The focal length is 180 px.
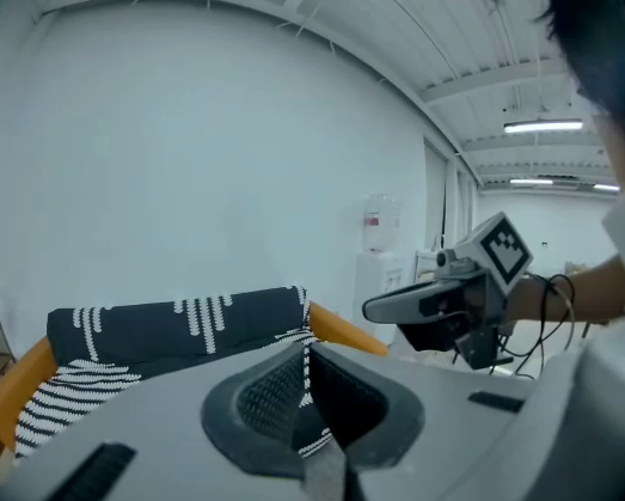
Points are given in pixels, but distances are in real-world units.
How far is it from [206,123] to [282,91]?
62.0 centimetres

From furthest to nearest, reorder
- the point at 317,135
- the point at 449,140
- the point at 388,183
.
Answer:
the point at 449,140 > the point at 388,183 > the point at 317,135

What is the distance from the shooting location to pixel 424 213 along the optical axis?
2.372 m

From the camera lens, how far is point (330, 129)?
1.308 meters

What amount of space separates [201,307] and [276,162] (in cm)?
98.2

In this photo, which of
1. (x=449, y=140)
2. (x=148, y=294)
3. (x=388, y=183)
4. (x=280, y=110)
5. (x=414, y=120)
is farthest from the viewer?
(x=449, y=140)

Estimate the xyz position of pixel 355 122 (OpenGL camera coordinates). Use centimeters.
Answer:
(41.0, 119.1, -146.6)

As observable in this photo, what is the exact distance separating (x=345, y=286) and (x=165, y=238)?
1.338m

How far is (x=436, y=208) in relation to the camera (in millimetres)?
2992

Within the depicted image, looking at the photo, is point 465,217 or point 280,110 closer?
point 280,110

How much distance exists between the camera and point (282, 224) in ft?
3.755

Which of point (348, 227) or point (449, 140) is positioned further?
point (449, 140)

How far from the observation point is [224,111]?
0.857 meters

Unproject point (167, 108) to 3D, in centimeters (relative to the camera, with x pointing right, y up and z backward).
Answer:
(-79.0, 80.2, -67.4)

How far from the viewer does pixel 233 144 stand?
0.920 m

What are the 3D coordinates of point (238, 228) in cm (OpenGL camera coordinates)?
(-42.7, 12.6, -98.8)

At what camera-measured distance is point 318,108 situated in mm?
1227

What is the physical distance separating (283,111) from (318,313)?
4.584 feet

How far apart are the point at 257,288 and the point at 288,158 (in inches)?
34.68

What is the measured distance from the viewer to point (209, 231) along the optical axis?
898mm

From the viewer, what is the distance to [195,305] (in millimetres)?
822

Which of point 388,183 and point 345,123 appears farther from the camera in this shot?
point 388,183

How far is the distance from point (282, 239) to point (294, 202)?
0.865 ft
